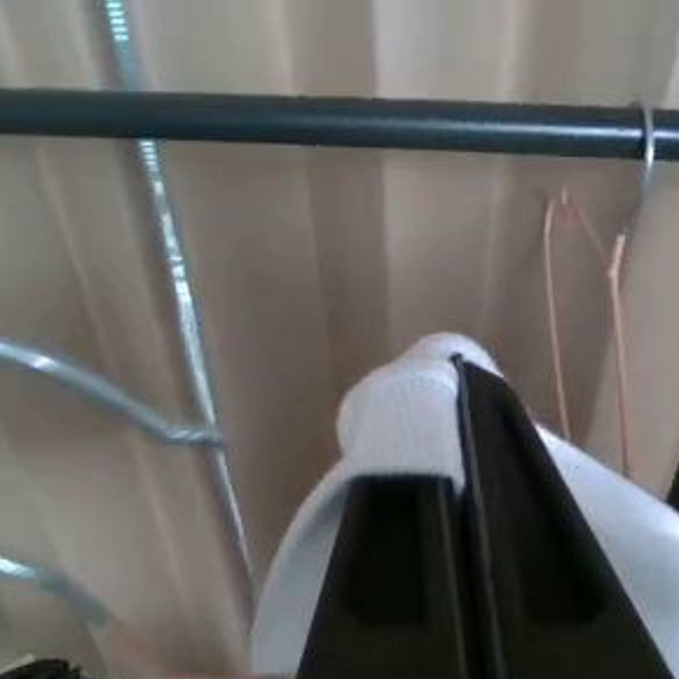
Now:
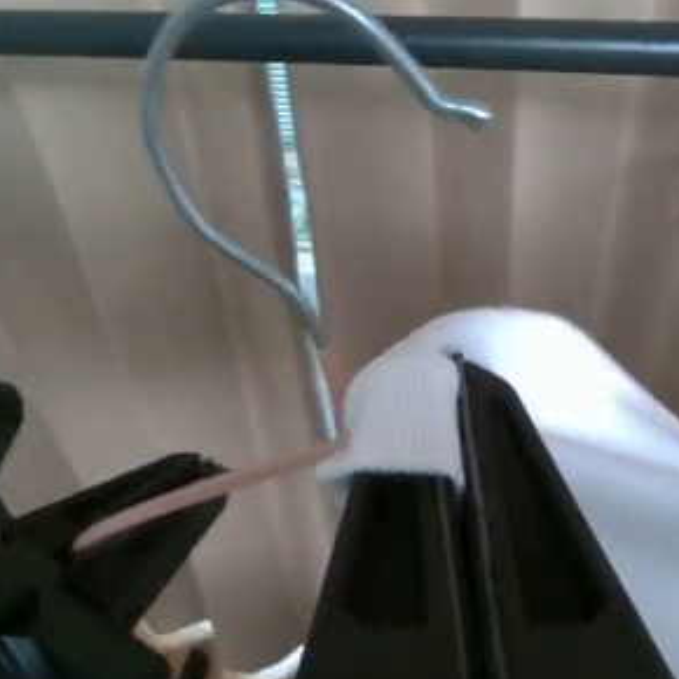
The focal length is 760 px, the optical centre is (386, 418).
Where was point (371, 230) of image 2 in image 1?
[251, 288]
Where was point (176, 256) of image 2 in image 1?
[53, 319]
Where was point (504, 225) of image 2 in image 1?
[382, 280]
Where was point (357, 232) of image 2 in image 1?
[237, 290]
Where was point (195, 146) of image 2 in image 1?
[64, 211]
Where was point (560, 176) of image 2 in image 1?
[433, 232]
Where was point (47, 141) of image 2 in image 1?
out of view
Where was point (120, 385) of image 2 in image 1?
[3, 450]
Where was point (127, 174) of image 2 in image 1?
out of view
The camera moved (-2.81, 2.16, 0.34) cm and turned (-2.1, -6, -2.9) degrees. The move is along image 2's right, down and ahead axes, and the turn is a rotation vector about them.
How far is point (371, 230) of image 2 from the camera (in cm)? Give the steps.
In image 1: (251, 288)
Lens distortion: small
Without the rotation = (251, 288) rotated by (2.1, 6, 2.9) degrees = (339, 256)
Shift in x = 339 - 371 = -32 px
Pixels from centre = 339 - 386 = -47 px
Depth = (focal length * move right - pixels from centre * move ahead) / shift = (760 * (-2.81) - (-47) * 0.34) / (-32) = (-2135.6 - (-15.98)) / (-32) = -2119.62 / (-32) = 66.2 cm
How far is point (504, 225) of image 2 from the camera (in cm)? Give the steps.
In image 1: (382, 280)
Lens distortion: small
Without the rotation = (382, 280) rotated by (2.1, 6, 2.9) degrees = (470, 252)
Shift in x = 470 - 504 = -34 px
Pixels from centre = 470 - 386 = 84 px
Depth = (focal length * move right - pixels from centre * move ahead) / shift = (760 * (-2.81) - 84 * 0.34) / (-34) = (-2135.6 - 28.56) / (-34) = -2164.16 / (-34) = 63.7 cm
